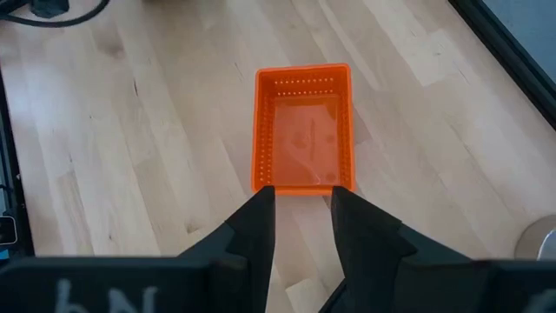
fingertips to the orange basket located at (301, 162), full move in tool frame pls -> Right 2.1 centimetres, down 8.1 centimetres, forward 24.1 centimetres.
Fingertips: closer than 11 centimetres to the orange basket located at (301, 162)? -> No.
